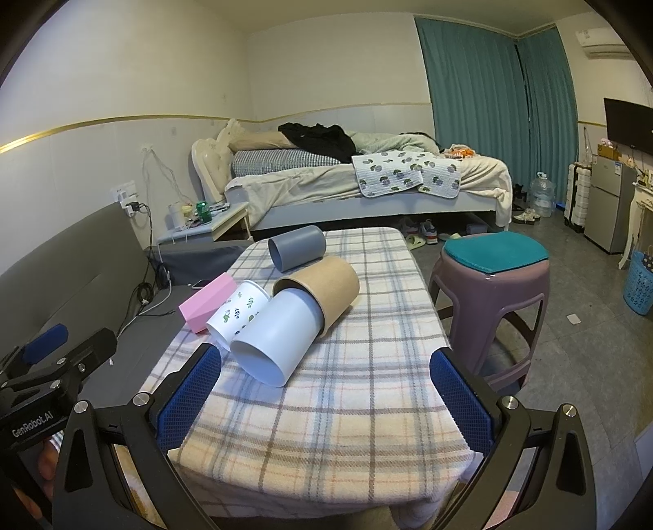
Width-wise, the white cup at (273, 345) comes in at 6 centimetres.
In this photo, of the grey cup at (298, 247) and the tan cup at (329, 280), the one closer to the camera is the tan cup.
